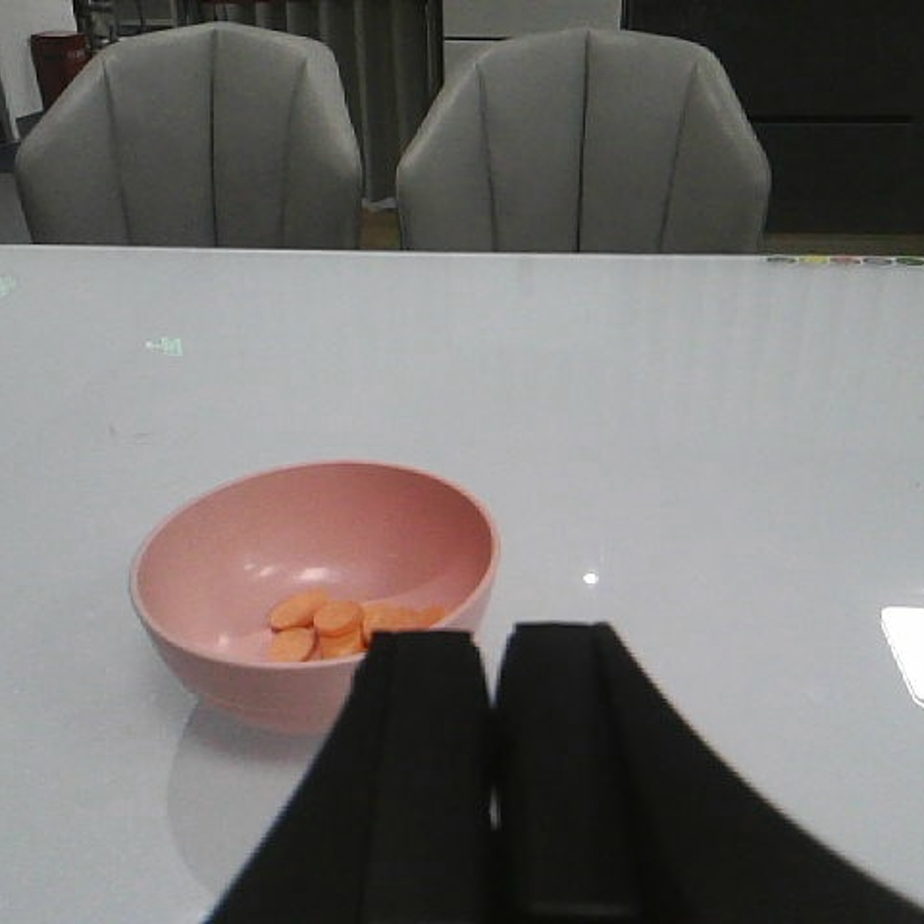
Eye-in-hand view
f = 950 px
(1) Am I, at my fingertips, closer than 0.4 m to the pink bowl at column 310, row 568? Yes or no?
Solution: yes
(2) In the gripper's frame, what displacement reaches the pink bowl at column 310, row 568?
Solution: left by 0.076 m; down by 0.130 m; forward by 0.274 m
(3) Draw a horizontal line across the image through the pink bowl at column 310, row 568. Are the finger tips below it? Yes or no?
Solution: yes
